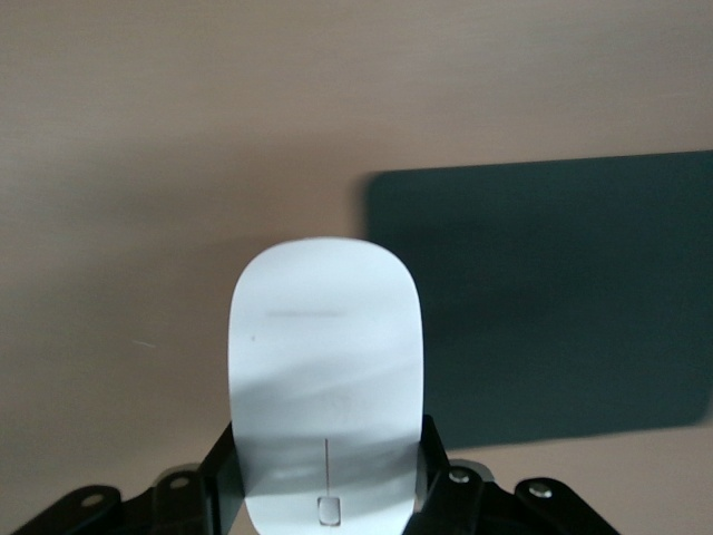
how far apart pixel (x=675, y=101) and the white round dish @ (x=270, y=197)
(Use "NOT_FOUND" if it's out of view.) NOT_FOUND
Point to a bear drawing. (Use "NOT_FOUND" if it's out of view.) NOT_FOUND
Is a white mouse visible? Yes
